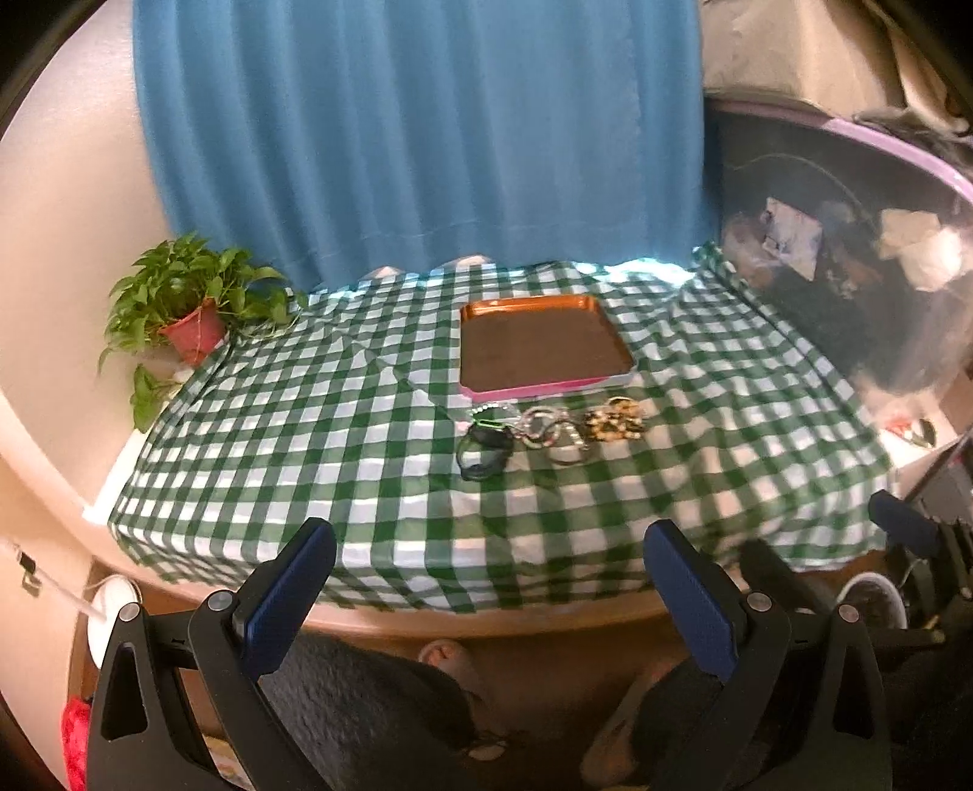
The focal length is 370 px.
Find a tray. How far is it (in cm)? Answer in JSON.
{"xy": [522, 347], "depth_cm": 56.5}
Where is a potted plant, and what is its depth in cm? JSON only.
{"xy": [187, 292], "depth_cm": 55.0}
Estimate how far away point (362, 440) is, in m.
0.442
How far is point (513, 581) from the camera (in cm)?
35.3
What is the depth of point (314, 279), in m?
0.776
